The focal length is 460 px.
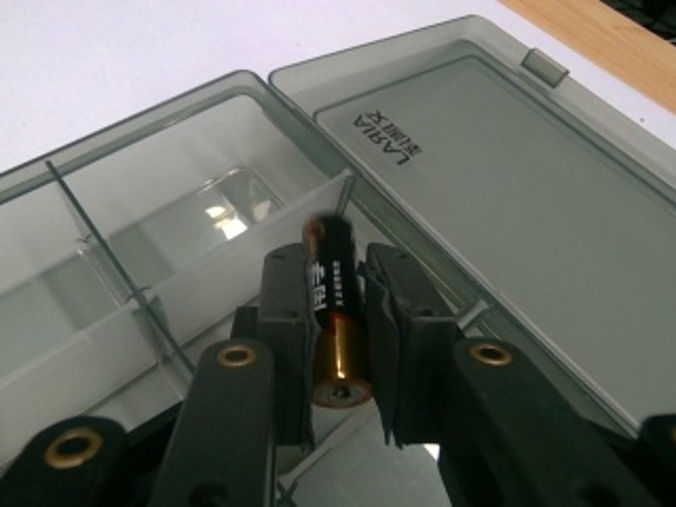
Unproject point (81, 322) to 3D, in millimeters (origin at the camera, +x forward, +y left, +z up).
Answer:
(132, 78, -21)

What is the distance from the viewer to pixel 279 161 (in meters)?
0.160

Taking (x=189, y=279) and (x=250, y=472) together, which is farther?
(x=189, y=279)

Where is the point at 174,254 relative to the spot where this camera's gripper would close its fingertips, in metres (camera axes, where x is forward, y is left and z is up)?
(0.036, 0.053, 0.008)

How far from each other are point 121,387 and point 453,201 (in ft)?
0.417

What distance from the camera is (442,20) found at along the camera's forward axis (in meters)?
0.243

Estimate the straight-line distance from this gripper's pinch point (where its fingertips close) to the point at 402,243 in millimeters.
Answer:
22

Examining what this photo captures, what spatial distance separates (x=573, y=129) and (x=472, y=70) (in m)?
0.051

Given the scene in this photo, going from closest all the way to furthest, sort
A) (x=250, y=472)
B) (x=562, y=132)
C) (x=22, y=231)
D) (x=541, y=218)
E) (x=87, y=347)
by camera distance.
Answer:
(x=250, y=472)
(x=87, y=347)
(x=22, y=231)
(x=541, y=218)
(x=562, y=132)

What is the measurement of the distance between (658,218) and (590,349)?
0.239ft

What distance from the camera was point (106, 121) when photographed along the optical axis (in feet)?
0.566

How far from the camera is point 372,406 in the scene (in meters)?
0.136

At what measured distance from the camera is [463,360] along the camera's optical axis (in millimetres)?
69

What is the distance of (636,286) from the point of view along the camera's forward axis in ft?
0.573

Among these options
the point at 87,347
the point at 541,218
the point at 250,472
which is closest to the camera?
the point at 250,472

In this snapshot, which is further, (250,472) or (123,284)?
(123,284)

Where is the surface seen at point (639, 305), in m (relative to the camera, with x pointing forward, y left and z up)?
(0.171, -0.105, -0.018)

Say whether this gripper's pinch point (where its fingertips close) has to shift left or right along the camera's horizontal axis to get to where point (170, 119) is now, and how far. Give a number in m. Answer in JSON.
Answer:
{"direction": "left", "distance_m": 0.047}

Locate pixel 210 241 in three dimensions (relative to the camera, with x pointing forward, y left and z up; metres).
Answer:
(0.153, 0.044, 0.004)

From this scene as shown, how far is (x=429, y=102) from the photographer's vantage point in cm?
19.8

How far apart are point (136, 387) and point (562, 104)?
211 mm

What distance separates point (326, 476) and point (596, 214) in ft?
0.471

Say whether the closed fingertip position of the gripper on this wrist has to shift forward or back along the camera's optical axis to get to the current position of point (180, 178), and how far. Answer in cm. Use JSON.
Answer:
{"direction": "forward", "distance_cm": 3.7}

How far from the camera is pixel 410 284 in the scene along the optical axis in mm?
87

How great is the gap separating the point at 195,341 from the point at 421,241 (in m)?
0.070

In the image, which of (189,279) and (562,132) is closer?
(189,279)

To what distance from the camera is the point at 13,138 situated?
16.0cm
